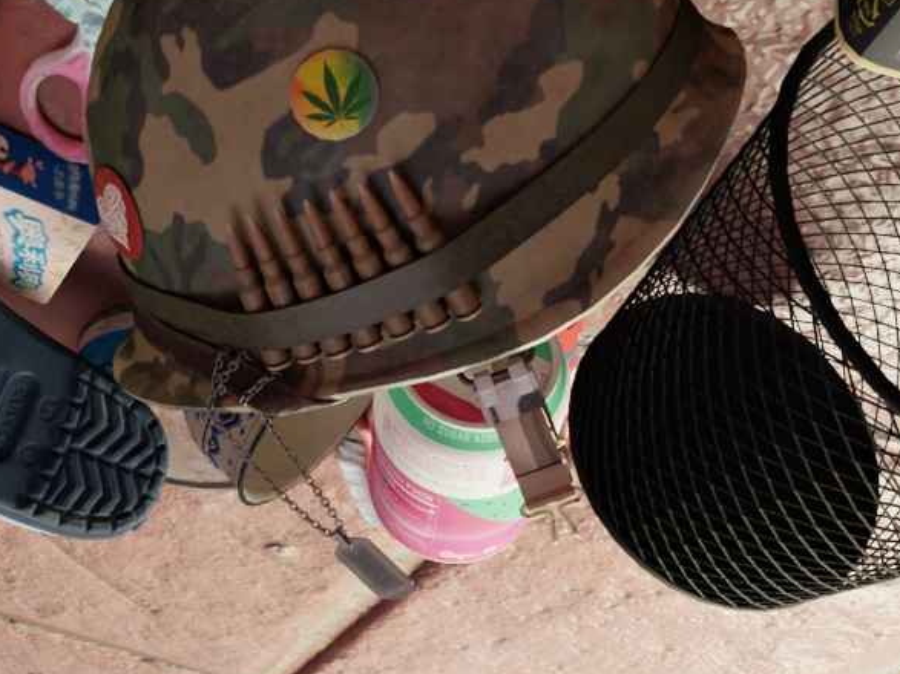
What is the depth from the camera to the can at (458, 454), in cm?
68.6
